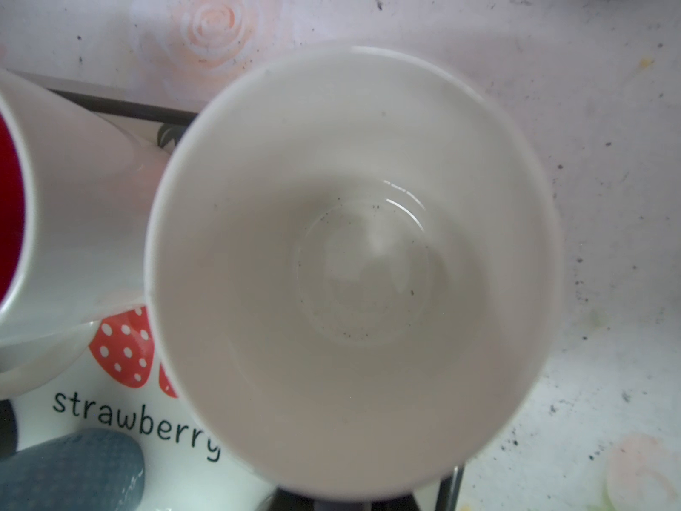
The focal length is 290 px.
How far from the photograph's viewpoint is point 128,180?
10.8 cm

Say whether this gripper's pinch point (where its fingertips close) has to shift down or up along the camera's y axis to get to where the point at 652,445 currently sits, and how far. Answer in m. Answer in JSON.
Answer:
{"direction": "down", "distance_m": 0.034}

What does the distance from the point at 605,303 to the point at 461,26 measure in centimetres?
14.7

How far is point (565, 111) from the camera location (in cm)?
14.2

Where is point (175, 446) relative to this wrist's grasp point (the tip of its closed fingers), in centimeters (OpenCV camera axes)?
(-9.5, 4.9, 7.0)

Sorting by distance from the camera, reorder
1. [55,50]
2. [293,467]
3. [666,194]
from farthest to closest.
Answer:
[55,50]
[666,194]
[293,467]

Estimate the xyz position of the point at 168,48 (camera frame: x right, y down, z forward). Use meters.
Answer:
(-0.094, -0.105, 0.162)

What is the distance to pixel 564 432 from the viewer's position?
143 millimetres

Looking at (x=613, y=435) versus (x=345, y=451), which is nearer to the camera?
(x=345, y=451)

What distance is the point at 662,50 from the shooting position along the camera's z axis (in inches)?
5.40

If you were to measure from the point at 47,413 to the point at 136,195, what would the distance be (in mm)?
162

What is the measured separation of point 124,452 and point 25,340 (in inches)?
3.86

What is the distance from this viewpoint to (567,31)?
141 mm

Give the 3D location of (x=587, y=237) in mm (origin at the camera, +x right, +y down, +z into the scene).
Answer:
(121, -8, 141)

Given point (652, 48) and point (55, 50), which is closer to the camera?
point (652, 48)

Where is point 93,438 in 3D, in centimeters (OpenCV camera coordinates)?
(-13.6, 9.4, 15.3)

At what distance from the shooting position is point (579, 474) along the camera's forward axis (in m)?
0.14

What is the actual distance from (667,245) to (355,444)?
17.5cm

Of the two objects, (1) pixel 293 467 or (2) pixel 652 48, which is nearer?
(1) pixel 293 467

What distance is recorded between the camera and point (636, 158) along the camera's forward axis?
13.9 cm

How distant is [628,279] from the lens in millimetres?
139

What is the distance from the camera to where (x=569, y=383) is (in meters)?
0.14

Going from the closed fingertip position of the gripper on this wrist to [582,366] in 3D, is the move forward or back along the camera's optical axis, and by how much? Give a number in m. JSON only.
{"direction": "forward", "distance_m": 0.050}

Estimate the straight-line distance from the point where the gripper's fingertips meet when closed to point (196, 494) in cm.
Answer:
13.1

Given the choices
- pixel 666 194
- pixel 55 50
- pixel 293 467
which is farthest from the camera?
pixel 55 50

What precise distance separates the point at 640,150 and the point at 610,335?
0.09 meters

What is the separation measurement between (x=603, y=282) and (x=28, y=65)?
332 millimetres
